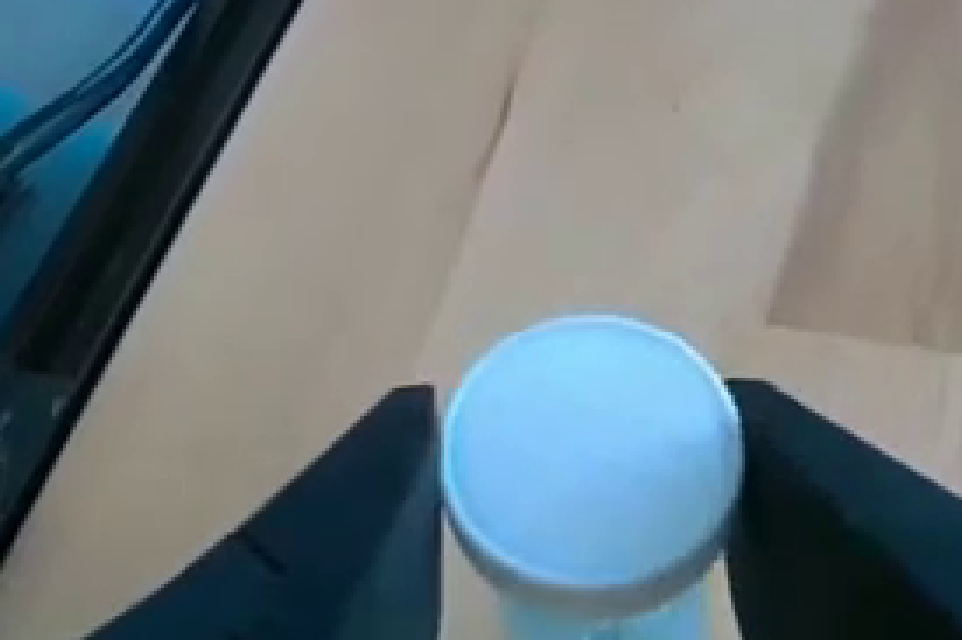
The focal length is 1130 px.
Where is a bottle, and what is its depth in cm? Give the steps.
Pixel: (589, 449)
Endpoints: (456, 535), (722, 535)
Apparent span = 722 - 456 = 266 px
Physical span ~ 2.1 cm
Depth = focal length * physical span / apparent span = 1130 * 2.1 / 266 = 8.9 cm
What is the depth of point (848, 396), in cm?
16.1
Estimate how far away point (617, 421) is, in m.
0.095
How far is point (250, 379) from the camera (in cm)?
17.7
